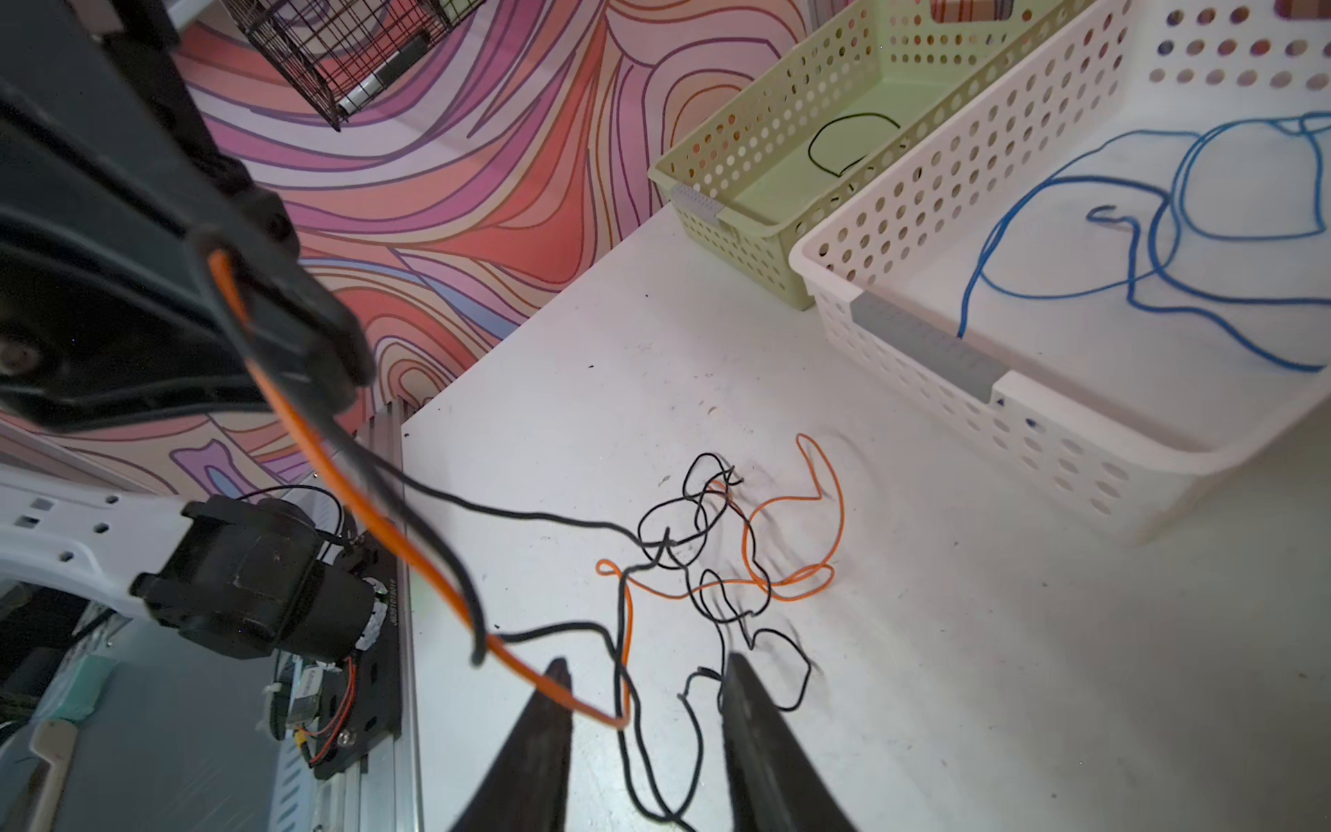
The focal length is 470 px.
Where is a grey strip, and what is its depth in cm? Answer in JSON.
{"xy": [936, 348], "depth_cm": 21.0}
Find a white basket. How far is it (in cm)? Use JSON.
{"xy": [1088, 368], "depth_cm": 25.0}
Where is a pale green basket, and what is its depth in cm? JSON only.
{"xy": [898, 64], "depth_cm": 47.9}
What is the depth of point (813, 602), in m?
0.252
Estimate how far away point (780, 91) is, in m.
0.472
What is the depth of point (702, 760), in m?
0.235
